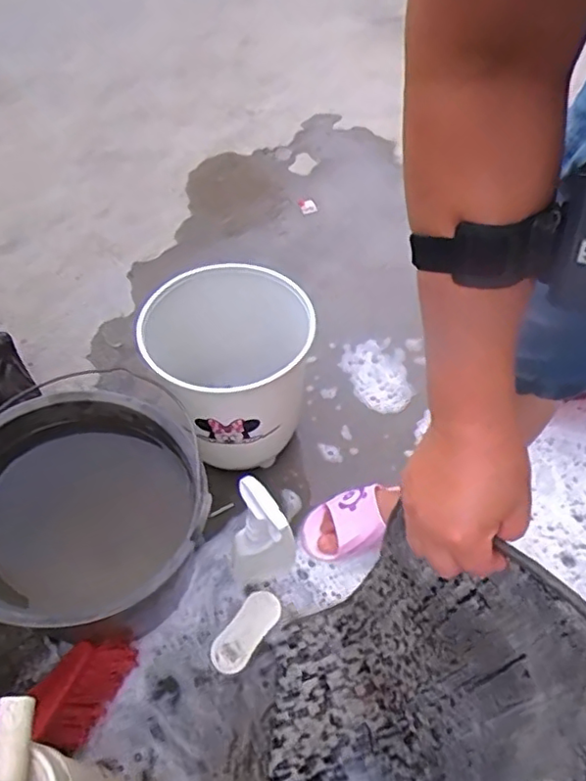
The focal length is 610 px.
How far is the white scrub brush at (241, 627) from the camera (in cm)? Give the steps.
Edges: (274, 594), (217, 671)
Actual size across the view: about 13.3 cm
Size in the image = sqrt((274 - 217)^2 + (671 - 594)^2) = 96 px
Depth = focal length * actual size / size in the image = 610 * 13.3 / 96 = 84.5 cm
